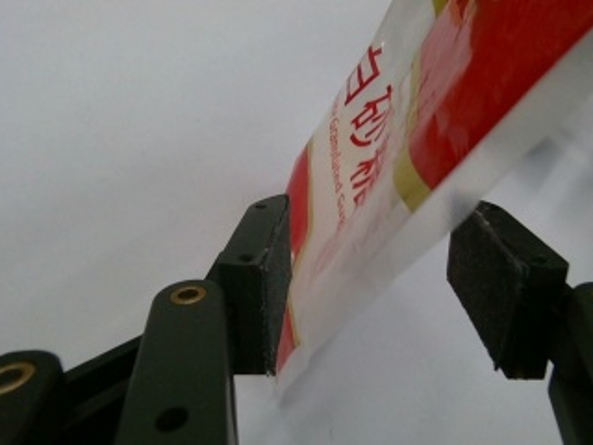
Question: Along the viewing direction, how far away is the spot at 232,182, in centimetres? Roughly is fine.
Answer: ~24 centimetres

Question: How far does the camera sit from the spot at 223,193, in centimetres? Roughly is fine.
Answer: ~24 centimetres

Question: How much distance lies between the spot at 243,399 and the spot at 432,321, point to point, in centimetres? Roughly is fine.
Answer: ~11 centimetres

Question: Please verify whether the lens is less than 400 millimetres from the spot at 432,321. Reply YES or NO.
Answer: YES

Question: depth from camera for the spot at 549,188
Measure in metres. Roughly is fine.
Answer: ~0.31 metres

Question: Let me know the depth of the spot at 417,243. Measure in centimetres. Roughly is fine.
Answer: ~8 centimetres

